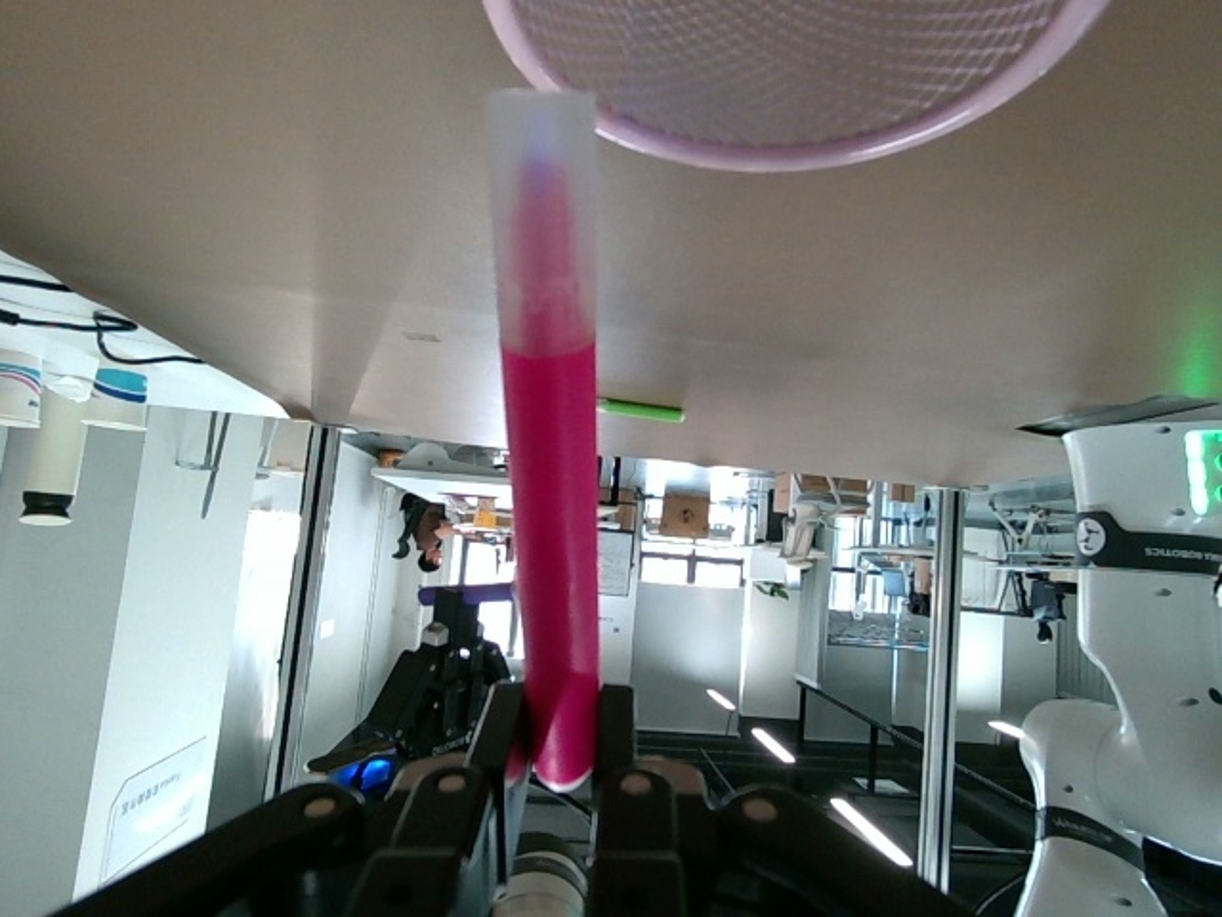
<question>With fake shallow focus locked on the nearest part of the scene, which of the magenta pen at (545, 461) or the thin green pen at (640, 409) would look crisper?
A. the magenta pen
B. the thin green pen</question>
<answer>A. the magenta pen</answer>
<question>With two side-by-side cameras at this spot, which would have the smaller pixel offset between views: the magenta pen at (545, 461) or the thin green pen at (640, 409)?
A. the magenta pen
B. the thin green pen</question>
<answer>B. the thin green pen</answer>
